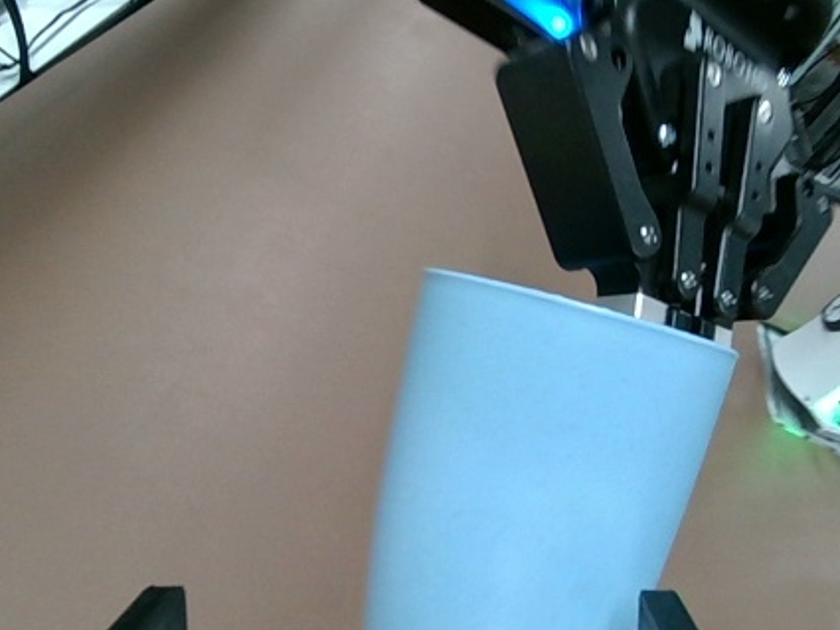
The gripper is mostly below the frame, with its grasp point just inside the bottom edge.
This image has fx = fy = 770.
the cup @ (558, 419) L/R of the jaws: Right.
